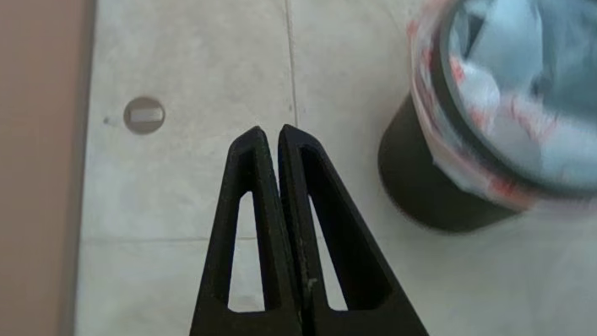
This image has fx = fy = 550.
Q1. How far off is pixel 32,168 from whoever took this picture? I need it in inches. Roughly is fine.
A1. Depth: 22 inches.

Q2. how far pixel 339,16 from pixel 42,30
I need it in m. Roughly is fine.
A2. 0.48 metres or so.

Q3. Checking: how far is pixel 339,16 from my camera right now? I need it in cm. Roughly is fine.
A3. I'd say 91 centimetres.

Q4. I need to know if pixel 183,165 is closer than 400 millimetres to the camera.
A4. No.

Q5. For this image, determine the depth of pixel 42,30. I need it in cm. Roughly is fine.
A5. I'd estimate 62 centimetres.

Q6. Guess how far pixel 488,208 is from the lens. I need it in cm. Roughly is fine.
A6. Estimated at 66 centimetres.

